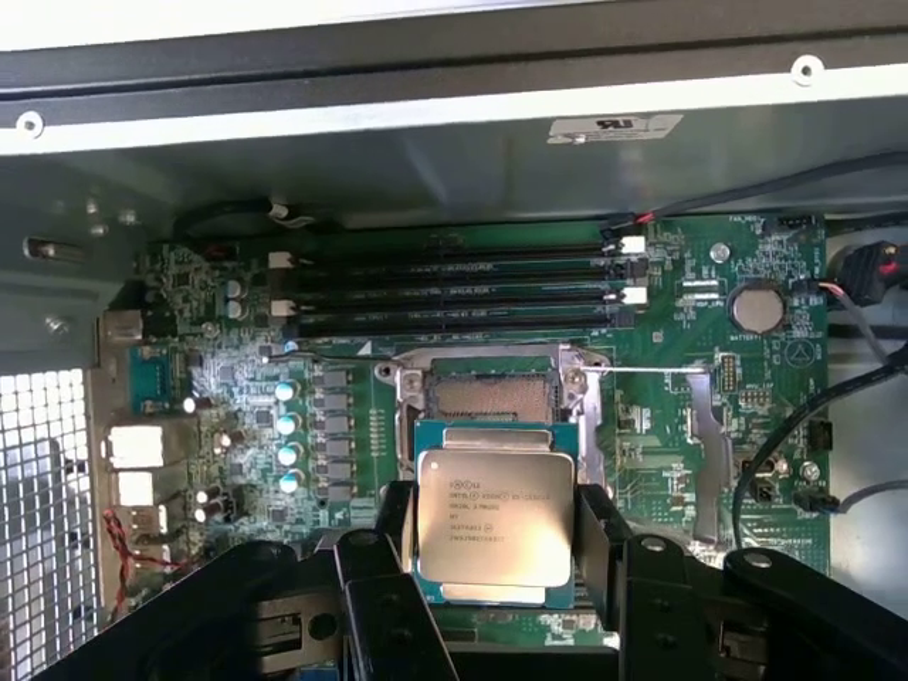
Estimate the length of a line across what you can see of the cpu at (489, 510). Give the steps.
Real size ≈ 4.5 cm
Edges: (487, 601), (492, 424)
Size in the image = √((492 - 487)² + (601 - 424)²) = 177 px
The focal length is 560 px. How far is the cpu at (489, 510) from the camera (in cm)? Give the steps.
Distance = focal length · real size / size in the image = 560 · 4.5 / 177 = 14.2 cm
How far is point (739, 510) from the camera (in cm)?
22.7
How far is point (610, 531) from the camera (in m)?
0.12
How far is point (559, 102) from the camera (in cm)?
9.5
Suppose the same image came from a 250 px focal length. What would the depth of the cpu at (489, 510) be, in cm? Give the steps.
Distance = focal length · real size / size in the image = 250 · 4.5 / 177 = 6.4 cm
